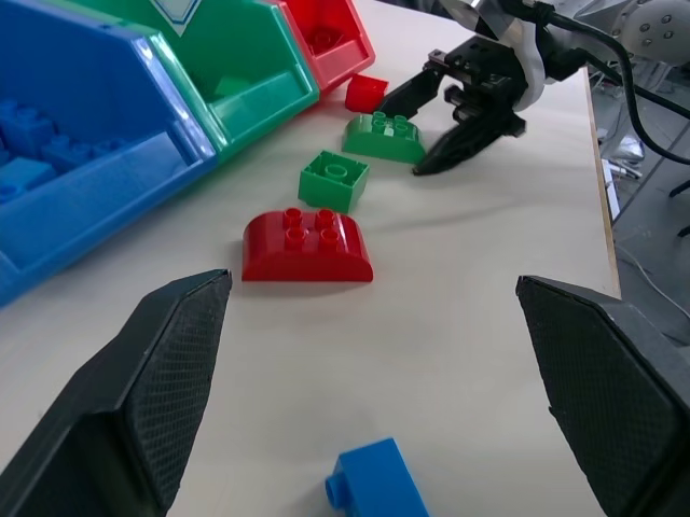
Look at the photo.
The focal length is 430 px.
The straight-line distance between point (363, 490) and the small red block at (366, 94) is 30.3 centimeters.
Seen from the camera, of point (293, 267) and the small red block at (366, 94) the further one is the small red block at (366, 94).
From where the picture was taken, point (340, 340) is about 18.1 centimeters away.
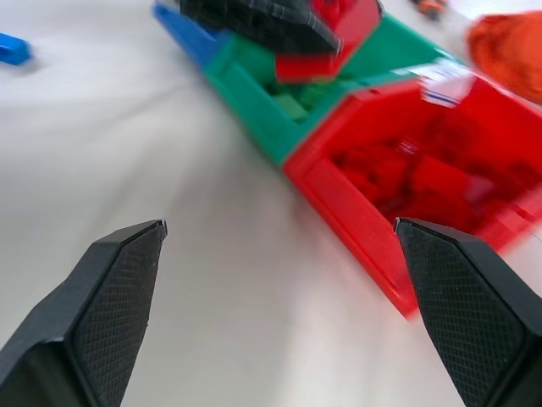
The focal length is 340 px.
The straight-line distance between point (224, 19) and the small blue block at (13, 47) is 23.1 centimeters.
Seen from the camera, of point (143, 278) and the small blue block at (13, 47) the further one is the small blue block at (13, 47).
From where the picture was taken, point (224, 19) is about 14.0 centimeters away.
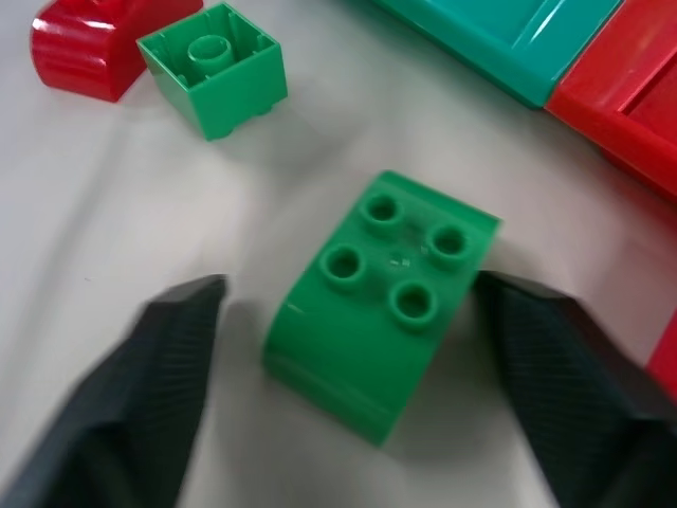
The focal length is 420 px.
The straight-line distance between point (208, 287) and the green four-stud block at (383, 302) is 3.6 centimeters.
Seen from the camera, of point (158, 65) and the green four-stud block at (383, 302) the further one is point (158, 65).
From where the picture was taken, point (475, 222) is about 8.9 centimeters away.
